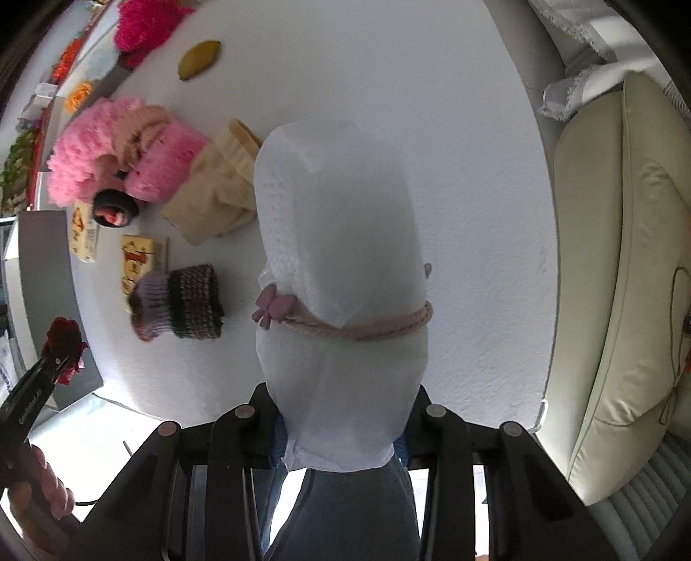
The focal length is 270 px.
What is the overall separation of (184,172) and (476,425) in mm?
229

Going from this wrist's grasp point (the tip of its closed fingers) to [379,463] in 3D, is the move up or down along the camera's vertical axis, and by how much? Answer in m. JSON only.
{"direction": "down", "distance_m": 0.027}

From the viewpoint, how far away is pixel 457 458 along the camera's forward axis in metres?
0.06

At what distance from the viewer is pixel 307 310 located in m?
0.07

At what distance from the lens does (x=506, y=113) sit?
0.462 ft

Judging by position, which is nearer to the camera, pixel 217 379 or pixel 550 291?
pixel 550 291

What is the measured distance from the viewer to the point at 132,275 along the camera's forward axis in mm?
190

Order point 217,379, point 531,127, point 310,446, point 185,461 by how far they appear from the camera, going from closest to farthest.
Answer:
1. point 185,461
2. point 310,446
3. point 531,127
4. point 217,379

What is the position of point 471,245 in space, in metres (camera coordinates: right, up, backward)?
(0.092, 0.035, -0.167)

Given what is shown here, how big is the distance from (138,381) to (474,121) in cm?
44.0

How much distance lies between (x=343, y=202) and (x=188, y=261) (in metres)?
0.19

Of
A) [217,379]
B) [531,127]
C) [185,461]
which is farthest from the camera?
[217,379]

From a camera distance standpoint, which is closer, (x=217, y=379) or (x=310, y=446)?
(x=310, y=446)

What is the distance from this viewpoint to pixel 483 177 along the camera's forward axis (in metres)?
0.16

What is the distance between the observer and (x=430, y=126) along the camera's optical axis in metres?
0.16

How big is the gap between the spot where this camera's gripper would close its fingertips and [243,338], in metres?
0.12

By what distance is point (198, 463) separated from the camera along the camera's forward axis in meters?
0.07

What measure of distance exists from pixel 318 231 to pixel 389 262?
0.02 metres

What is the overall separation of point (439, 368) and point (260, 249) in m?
0.16

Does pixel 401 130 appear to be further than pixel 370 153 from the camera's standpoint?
Yes

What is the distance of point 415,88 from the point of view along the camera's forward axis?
15.1 cm

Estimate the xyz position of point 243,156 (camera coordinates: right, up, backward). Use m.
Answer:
(-0.060, 0.088, -0.143)

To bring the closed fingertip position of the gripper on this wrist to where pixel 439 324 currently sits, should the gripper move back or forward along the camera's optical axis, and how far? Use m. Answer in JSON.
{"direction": "forward", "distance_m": 0.049}

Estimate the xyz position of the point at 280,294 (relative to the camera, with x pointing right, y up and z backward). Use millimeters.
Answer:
(-18, 1, -79)

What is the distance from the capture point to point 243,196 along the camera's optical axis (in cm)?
14.6

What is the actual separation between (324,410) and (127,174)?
0.753ft

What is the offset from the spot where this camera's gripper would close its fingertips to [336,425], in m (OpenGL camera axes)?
(-0.002, -0.006, 0.049)
